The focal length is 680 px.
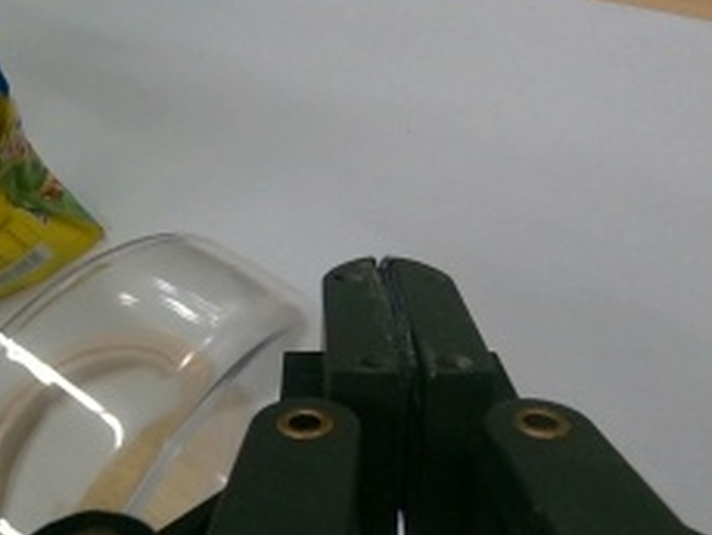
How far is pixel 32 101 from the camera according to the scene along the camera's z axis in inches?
16.76

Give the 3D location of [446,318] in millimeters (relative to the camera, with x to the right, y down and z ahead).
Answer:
(12, 7, 92)

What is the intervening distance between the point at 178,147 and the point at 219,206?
0.06 metres

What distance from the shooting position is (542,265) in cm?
27.5

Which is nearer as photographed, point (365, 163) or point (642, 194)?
point (642, 194)

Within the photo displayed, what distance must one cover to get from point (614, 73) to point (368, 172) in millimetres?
125

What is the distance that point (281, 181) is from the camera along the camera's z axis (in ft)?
1.10

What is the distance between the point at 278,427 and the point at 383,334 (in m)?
0.02

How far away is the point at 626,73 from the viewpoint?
1.064ft

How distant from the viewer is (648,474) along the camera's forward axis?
22.1cm

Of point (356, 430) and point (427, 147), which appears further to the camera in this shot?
point (427, 147)

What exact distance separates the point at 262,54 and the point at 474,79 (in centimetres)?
13.0

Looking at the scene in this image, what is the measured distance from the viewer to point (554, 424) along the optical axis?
0.07 metres

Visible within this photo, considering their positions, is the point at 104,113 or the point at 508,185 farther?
the point at 104,113

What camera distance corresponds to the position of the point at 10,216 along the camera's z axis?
29.5cm

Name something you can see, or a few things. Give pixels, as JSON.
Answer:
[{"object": "clear lid", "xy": [91, 424]}]

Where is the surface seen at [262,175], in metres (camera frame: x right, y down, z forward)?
(-0.047, -0.046, 0.340)

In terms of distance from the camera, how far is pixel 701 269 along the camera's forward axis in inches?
10.18
